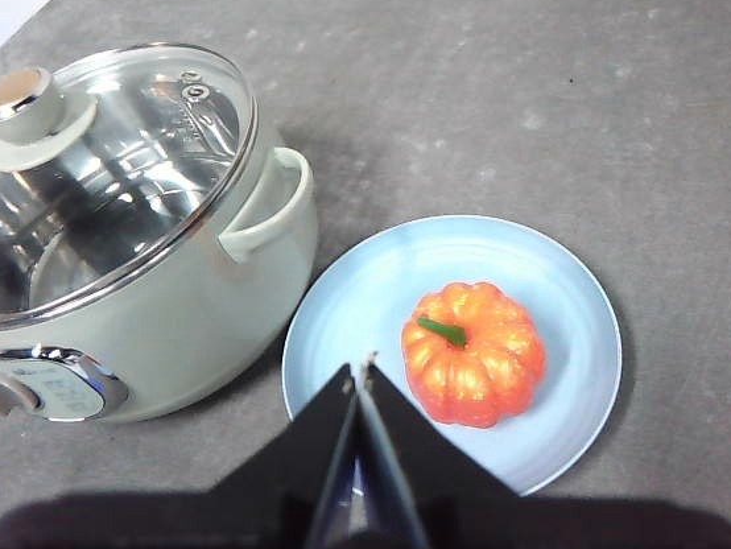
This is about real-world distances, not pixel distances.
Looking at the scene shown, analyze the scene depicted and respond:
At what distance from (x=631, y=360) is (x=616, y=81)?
0.254 metres

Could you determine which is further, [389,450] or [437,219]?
[437,219]

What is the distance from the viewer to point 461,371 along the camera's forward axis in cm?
31.0

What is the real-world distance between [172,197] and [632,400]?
361 mm

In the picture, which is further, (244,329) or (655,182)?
(655,182)

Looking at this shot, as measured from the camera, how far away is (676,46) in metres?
0.492

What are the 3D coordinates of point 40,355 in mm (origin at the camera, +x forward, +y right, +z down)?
(310, -169, 42)

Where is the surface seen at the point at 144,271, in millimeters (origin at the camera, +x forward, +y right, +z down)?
(300, -112, -2)

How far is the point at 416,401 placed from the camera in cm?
35.6

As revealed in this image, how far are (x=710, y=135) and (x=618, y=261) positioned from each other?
0.130 metres

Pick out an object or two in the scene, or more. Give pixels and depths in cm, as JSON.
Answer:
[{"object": "pumpkin", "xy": [475, 351], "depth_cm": 31.3}, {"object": "plate", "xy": [573, 331], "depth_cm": 36.1}, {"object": "steamer", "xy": [177, 305], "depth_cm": 32.1}]

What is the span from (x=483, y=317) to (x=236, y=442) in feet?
0.583

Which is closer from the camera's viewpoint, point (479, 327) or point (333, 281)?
point (479, 327)

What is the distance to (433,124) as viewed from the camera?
513 millimetres

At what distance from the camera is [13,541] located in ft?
0.171

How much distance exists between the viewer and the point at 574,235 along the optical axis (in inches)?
16.09

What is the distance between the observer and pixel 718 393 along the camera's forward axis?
0.325 meters

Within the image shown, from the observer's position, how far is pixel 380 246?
1.377ft
